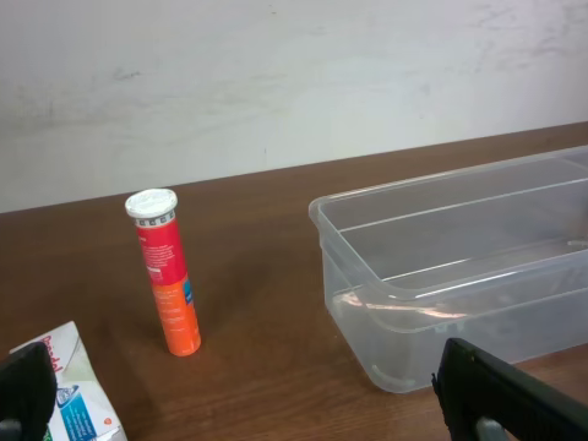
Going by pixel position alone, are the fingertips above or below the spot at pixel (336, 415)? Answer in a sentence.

The fingertips appear above the spot at pixel (336, 415) in the camera image.

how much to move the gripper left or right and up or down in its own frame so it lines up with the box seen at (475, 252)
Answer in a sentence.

To center the box seen at (475, 252) on the tool axis, the gripper moves 223 millimeters right and 127 millimeters down.

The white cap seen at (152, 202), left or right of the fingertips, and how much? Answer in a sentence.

The TCP must translate sideways to align with the white cap seen at (152, 202), by 65 millimeters left.

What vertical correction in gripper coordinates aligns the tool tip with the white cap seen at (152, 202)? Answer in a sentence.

The TCP, moving up or down in gripper coordinates to center on the white cap seen at (152, 202), needs to go 33 millimeters down.

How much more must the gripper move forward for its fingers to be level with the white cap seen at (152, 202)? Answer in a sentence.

Ignoring sideways offset, the white cap seen at (152, 202) is ahead of the fingertips along the approach axis by 174 millimeters.

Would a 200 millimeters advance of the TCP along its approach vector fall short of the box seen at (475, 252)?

yes

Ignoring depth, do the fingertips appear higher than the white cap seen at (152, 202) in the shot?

No.

